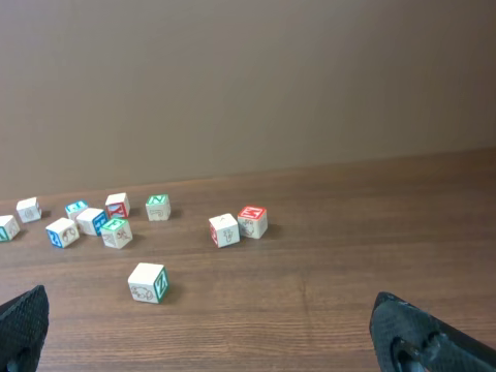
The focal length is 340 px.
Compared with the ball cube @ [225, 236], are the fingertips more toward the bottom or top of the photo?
Bottom.
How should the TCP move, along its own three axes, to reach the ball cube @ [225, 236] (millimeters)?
Right: 18 millimetres / down: 165 millimetres / forward: 290 millimetres.
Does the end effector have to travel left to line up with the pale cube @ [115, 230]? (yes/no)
Yes.
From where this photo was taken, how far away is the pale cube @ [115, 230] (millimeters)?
452 millimetres.
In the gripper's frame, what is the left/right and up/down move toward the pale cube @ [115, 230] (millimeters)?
Left: 129 millimetres / down: 173 millimetres.
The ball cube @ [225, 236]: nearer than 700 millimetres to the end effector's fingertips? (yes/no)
Yes.
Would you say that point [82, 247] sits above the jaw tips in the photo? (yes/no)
Yes.
